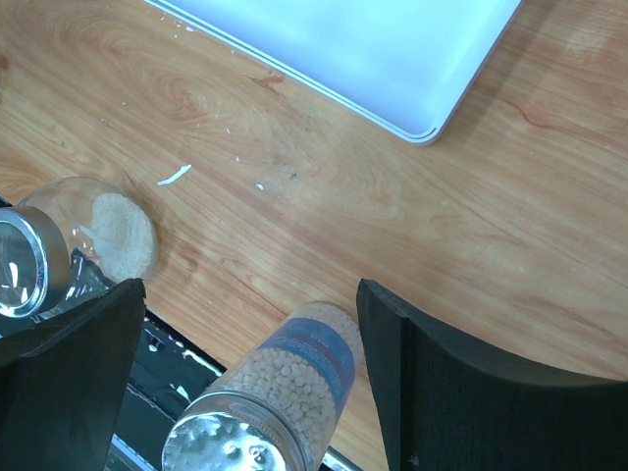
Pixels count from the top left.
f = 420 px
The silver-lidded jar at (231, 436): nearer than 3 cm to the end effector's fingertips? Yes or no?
no
